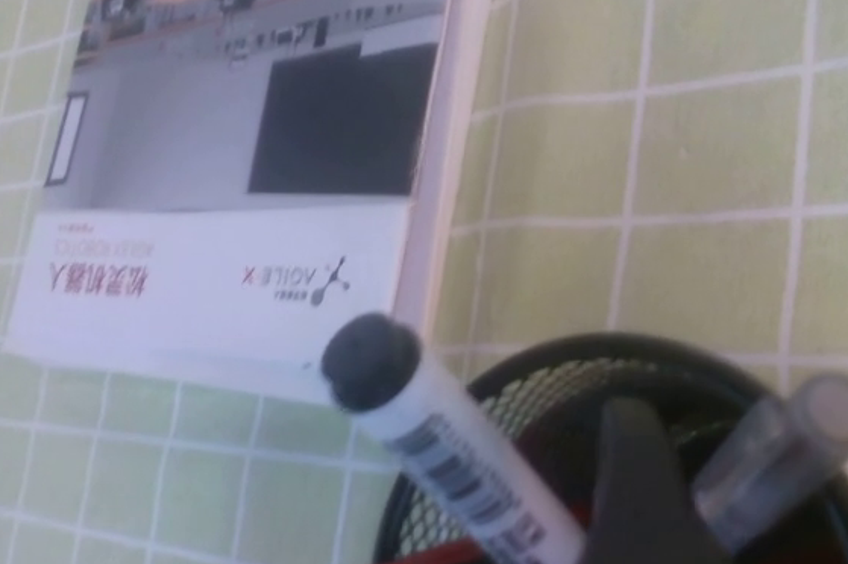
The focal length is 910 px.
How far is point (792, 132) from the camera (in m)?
0.247
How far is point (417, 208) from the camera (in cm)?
28.4
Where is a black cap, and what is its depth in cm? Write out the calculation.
Location: (370, 358)
Edges: (334, 396), (404, 326)
Size in pixels = sqrt((404 - 334)^2 + (396 - 326)^2) = 99 px
True size: about 1.5 cm
Depth = focal length * true size / size in pixels = 910 * 1.5 / 99 = 13.8 cm
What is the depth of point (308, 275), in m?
0.301
